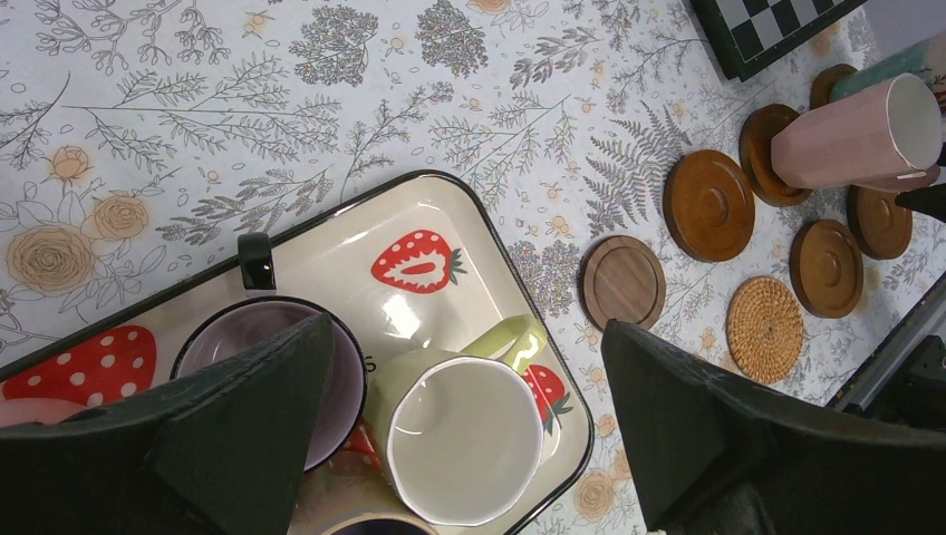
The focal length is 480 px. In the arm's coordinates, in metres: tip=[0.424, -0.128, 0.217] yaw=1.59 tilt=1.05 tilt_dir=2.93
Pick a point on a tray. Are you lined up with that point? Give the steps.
Tray: at (398, 320)
Spot straight below the gripper: (364, 334)
Gap right in the picture ≈ 0.023 m
Gap up in the picture ≈ 0.011 m
Picture right, in the arm's axes = (cos(yaw), sin(yaw)) = (cos(1.59), sin(1.59)) = (-0.019, 1.000)
Picture up, in the arm's axes = (-sin(yaw), cos(yaw)) = (-1.000, -0.019)
Move = gap right · picture right + gap up · picture up = 0.023 · (-0.019, 1.000) + 0.011 · (-1.000, -0.019) = (-0.011, 0.023) m
Goal = tip + move = (0.424, -0.128) + (-0.011, 0.023) = (0.413, -0.105) m
Length of the move = √((-0.011)² + 0.023²) = 0.025 m
Lined up (within 0.02 m)? 0.025 ≥ 0.02, so no
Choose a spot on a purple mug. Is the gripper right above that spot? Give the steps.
Purple mug: at (251, 320)
Spot straight below the gripper: (364, 334)
Gap right in the picture ≈ -0.069 m
Gap up in the picture ≈ 0.006 m
Picture right, in the arm's axes = (cos(yaw), sin(yaw)) = (cos(1.59), sin(1.59)) = (-0.019, 1.000)
Picture up, in the arm's axes = (-sin(yaw), cos(yaw)) = (-1.000, -0.019)
Move = gap right · picture right + gap up · picture up = -0.069 · (-0.019, 1.000) + 0.006 · (-1.000, -0.019) = (-0.005, -0.069) m
Goal = tip + move = (0.424, -0.128) + (-0.005, -0.069) = (0.419, -0.197) m
Length of the move = √((-0.005)² + (-0.069)²) = 0.069 m
Lined up (within 0.02 m)? 0.069 ≥ 0.02, so no
